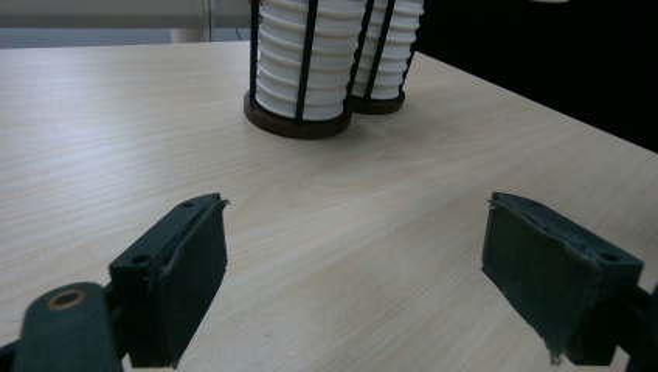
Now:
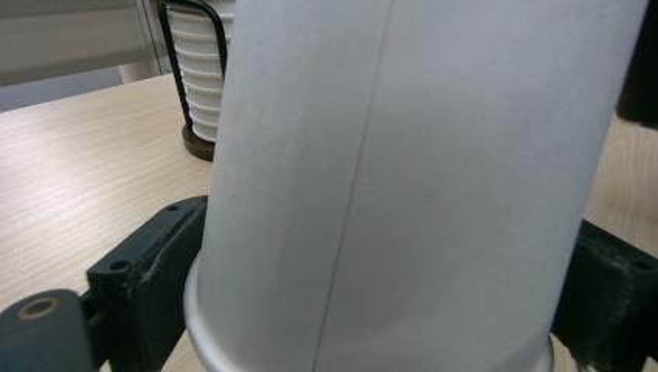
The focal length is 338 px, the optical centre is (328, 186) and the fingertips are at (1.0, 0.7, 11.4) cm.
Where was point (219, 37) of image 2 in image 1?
[311, 9]
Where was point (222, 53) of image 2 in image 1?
[310, 25]
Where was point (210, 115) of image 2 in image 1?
[281, 86]
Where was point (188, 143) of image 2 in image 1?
[248, 109]
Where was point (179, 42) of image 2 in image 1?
[265, 6]
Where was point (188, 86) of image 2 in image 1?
[264, 52]
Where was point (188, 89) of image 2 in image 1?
[263, 56]
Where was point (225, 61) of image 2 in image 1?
[312, 34]
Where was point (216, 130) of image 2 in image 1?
[285, 104]
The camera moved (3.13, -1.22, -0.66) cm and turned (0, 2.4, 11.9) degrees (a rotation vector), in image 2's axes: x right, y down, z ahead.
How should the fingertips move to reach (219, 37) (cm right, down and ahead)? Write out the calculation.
Same point in image 1: (311, 9)
Lens distortion: small
With the camera's turn undone = (311, 9) rotated by (0, -2.4, -11.9) degrees = (260, 17)
Disparity in x = 260 - 219 = 41 px
Pixels from centre = 260 - 328 = -68 px
Depth = (focal length · move right - pixels from centre · move ahead) / disparity = (338 · 3.13 - (-68) · (-0.66)) / 41 = (1057.94 - 44.88) / 41 = 1013.06 / 41 = 24.7 cm
Right of the camera = (x - centre x) · depth / focal length = (219 - 328) · 24.7 / 338 = -8.0 cm
Down from the camera = (y - centre y) · depth / focal length = (37 - 186) · 24.7 / 338 = -10.9 cm
From the fingertips = (right, down, depth) - fingertips = (-8.0, -10.9, 24.7) - (1.0, 0.7, 11.4) = (-9.0, -11.6, 13.3) cm
Between the fingers? no
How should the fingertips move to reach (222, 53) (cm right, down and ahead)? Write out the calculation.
Same point in image 1: (310, 25)
Lens distortion: small
With the camera's turn undone = (310, 25) rotated by (0, -2.4, -11.9) degrees = (263, 33)
Disparity in x = 263 - 222 = 41 px
Pixels from centre = 263 - 328 = -65 px
Depth = (focal length · move right - pixels from centre · move ahead) / disparity = (338 · 3.13 - (-65) · (-0.66)) / 41 = (1057.94 - 42.9) / 41 = 1015.04 / 41 = 24.8 cm
Right of the camera = (x - centre x) · depth / focal length = (222 - 328) · 24.8 / 338 = -7.8 cm
Down from the camera = (y - centre y) · depth / focal length = (53 - 186) · 24.8 / 338 = -9.8 cm
From the fingertips = (right, down, depth) - fingertips = (-7.8, -9.8, 24.8) - (1.0, 0.7, 11.4) = (-8.8, -10.5, 13.4) cm
Between the fingers? no
